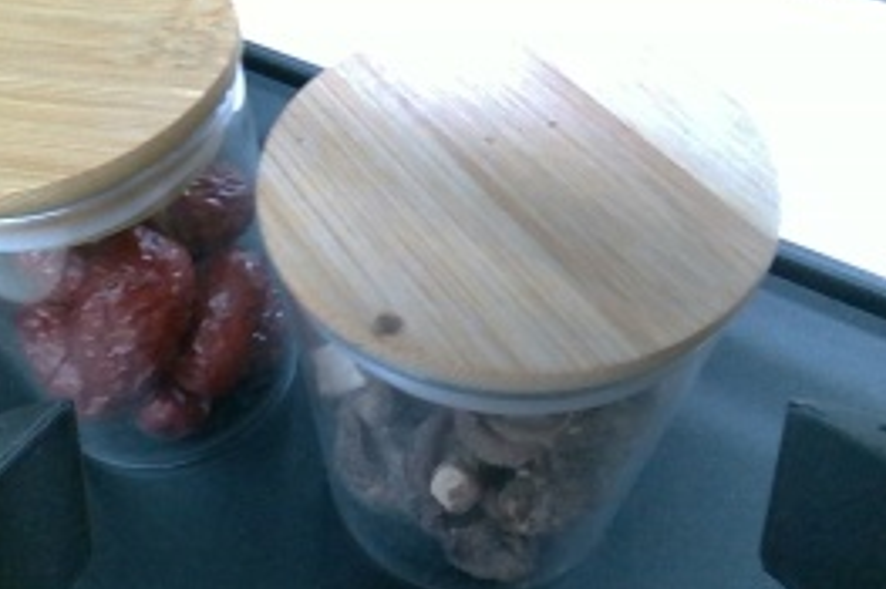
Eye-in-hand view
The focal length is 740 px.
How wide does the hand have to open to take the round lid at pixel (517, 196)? 6.4cm.
